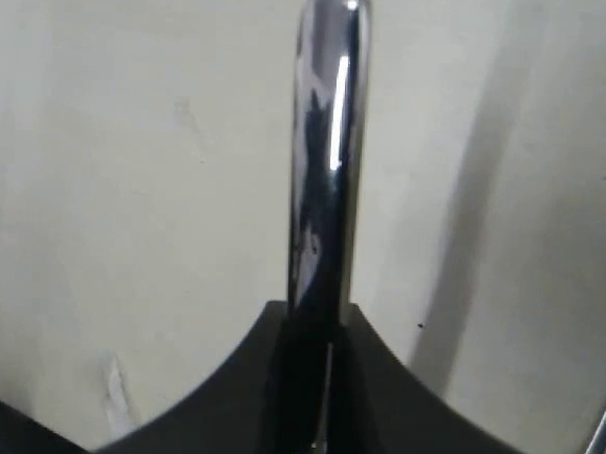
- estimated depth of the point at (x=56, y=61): 23.4 centimetres
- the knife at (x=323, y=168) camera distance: 9.2 centimetres
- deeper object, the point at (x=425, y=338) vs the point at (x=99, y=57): The point at (x=99, y=57)
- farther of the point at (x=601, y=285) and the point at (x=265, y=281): The point at (x=265, y=281)
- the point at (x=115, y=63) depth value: 22.1 centimetres
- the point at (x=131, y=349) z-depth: 23.9 centimetres
